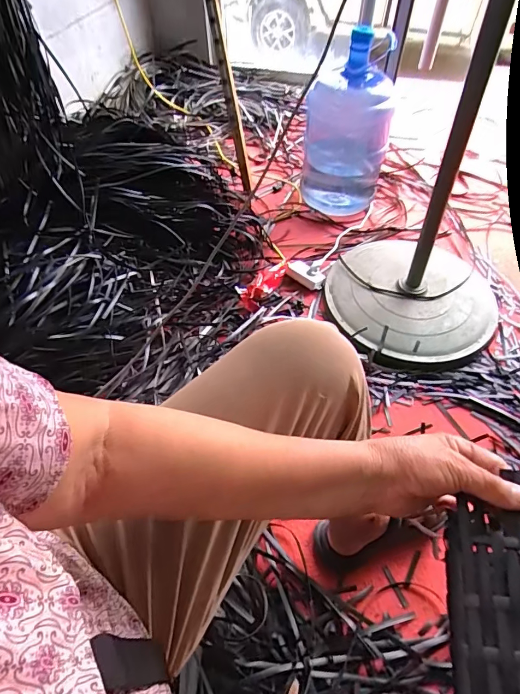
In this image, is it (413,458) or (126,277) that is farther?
(126,277)

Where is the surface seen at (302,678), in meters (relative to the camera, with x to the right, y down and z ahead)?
(0.064, 0.492, 0.608)

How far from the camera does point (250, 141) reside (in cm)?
167.4

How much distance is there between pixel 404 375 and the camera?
96.1 cm

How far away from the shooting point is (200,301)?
1.063 metres

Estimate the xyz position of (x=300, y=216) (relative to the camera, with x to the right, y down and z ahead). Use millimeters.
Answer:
(134, -431, 1353)

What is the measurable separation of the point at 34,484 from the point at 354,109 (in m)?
1.302

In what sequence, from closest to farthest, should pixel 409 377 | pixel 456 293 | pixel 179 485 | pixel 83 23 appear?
pixel 179 485
pixel 409 377
pixel 456 293
pixel 83 23

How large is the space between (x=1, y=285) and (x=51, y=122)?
0.595 meters

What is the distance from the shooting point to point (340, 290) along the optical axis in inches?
43.30

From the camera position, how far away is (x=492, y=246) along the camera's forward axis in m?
1.272

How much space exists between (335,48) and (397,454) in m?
2.089

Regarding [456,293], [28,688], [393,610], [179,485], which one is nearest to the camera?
[28,688]

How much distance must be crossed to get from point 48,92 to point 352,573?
145.9cm

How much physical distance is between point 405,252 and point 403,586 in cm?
85.4

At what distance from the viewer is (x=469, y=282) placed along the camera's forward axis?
1112 mm

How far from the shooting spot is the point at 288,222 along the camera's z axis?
1.335m

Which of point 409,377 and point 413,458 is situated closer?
point 413,458

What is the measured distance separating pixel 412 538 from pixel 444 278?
0.667 meters

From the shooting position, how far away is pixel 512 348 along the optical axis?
40.47 inches

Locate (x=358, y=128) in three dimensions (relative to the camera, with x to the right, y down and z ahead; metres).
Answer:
(0.306, -0.677, 1.274)

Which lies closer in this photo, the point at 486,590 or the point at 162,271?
the point at 486,590

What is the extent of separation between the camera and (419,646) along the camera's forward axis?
0.662m
